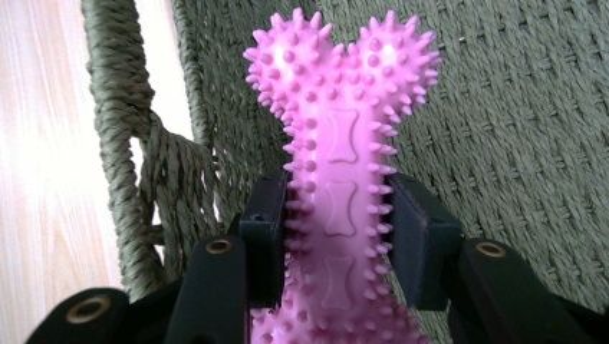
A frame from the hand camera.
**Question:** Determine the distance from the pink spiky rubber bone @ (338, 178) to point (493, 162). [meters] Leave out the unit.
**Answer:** 0.127

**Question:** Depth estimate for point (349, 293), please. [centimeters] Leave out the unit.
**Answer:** 7.3

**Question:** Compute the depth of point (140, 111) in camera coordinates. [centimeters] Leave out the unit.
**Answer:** 8.6

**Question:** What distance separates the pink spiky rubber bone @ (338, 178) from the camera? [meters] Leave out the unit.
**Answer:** 0.075

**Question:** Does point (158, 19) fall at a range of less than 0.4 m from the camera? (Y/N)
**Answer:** Y

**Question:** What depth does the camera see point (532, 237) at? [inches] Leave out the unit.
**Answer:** 6.2

